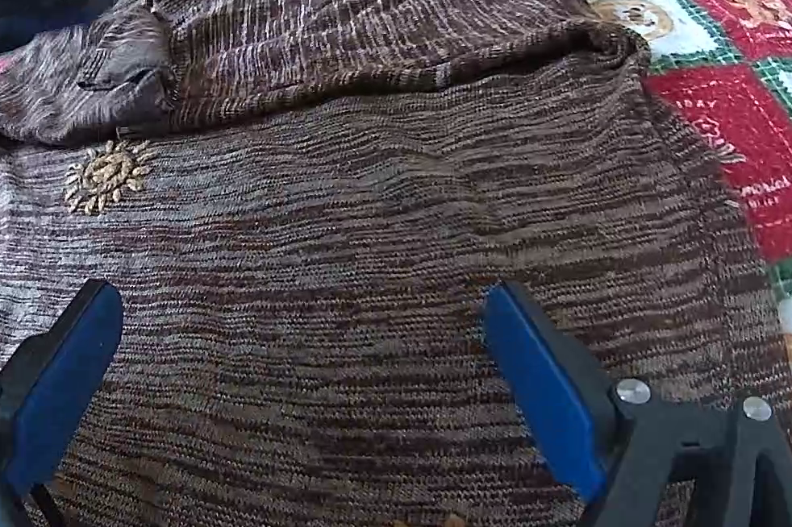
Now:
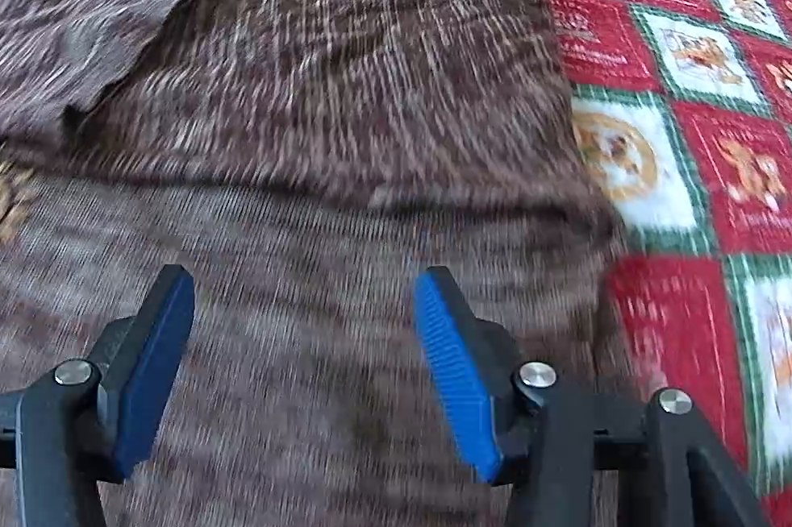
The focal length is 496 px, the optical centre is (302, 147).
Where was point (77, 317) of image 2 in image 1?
[208, 222]
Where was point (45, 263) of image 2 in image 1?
[173, 195]
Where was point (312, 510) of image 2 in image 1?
[450, 298]
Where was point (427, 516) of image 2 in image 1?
[557, 277]
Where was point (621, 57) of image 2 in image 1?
out of view
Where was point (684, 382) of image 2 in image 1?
[749, 144]
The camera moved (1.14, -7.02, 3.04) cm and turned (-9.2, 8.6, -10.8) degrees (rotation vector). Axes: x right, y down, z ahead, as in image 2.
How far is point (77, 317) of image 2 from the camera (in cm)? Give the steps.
Same point in image 1: (208, 222)
Lens distortion: too large to triangulate
Depth ~ 15.1 cm
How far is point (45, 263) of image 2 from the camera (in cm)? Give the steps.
Same point in image 1: (173, 195)
Lens distortion: too large to triangulate
Depth ~ 16.6 cm
